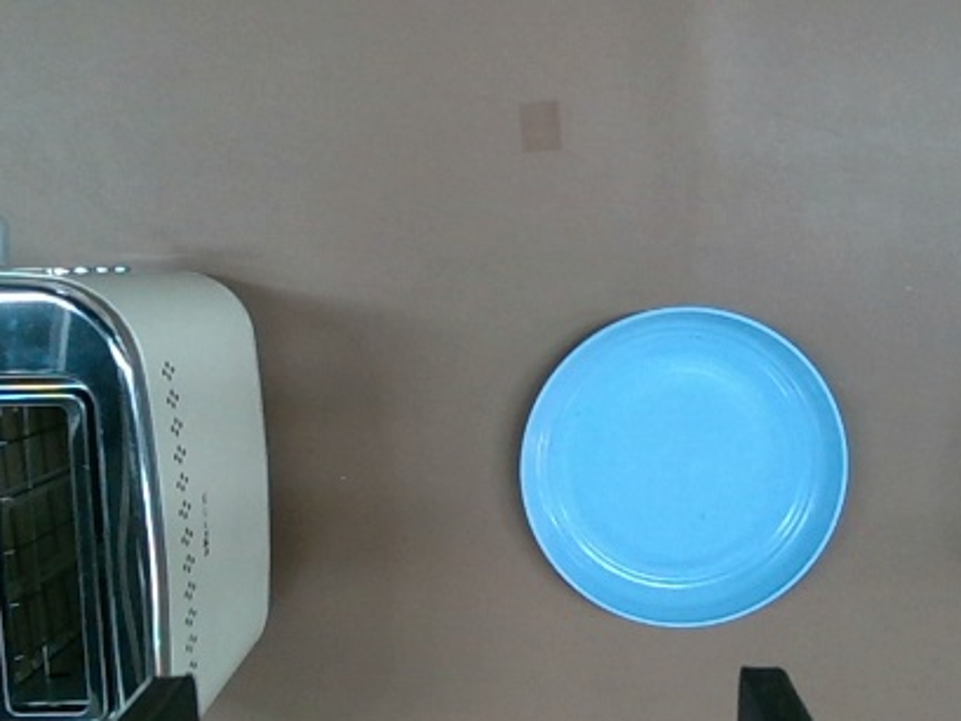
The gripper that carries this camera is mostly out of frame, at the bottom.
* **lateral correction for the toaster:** left by 18 cm
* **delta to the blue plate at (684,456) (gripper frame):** right by 10 cm / down by 4 cm / forward by 40 cm
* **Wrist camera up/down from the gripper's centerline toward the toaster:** up
